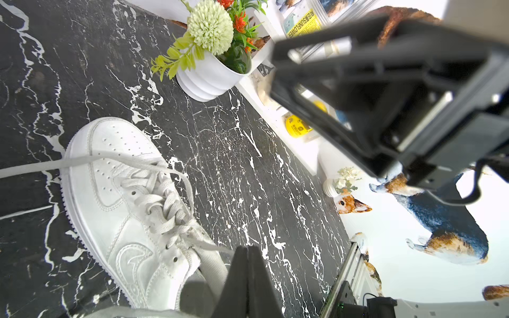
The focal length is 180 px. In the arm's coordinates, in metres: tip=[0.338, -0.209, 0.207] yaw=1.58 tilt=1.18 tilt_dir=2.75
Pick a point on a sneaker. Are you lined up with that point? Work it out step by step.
Sneaker: pixel (140, 232)
Going straight down, the gripper lands at: (173, 262)
Error right in the picture ≈ -0.025 m
Error up in the picture ≈ 0.024 m
Picture right, in the arm's axes = (cos(yaw), sin(yaw)) = (cos(1.58), sin(1.58)) = (-0.009, 1.000)
Picture up, in the arm's axes = (-sin(yaw), cos(yaw)) = (-1.000, -0.009)
Move = error right × picture right + error up × picture up = -0.025 × (-0.009, 1.000) + 0.024 × (-1.000, -0.009) = (-0.024, -0.025) m
Goal = tip + move = (0.338, -0.209) + (-0.024, -0.025) = (0.314, -0.234) m
Distance to move = √((-0.024)² + (-0.025)²) = 0.035 m
Lined up (within 0.02 m)? 0.035 ≥ 0.02, so no
